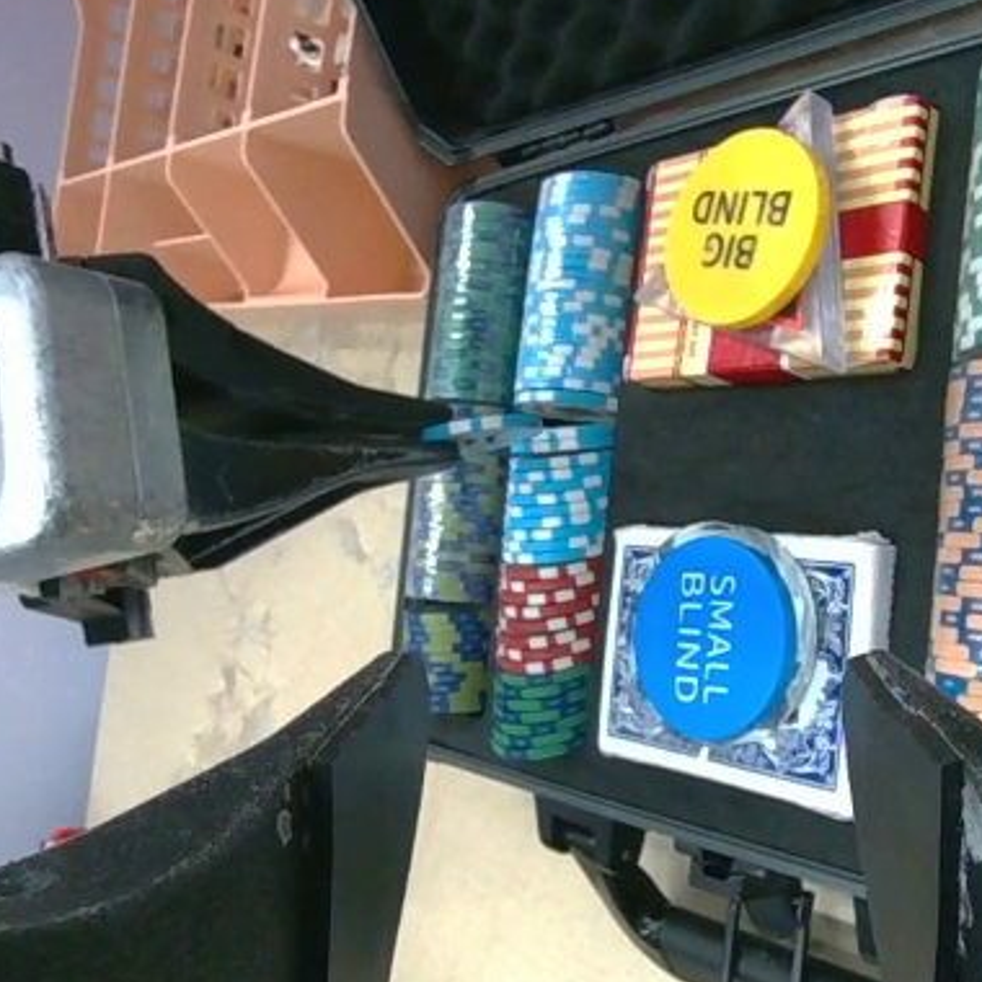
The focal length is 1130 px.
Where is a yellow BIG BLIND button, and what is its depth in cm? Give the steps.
Position in the image: (750, 213)
Edges: (702, 320), (794, 138)
Size in pixels = √((794 − 702)² + (320 − 138)²) = 204 px
Actual size ≈ 4.8 cm
Distance = focal length × actual size ÷ size in pixels = 1130 × 4.8 ÷ 204 = 26.6 cm
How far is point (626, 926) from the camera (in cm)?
35.2
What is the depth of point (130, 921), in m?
0.063
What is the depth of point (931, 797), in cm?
10.3
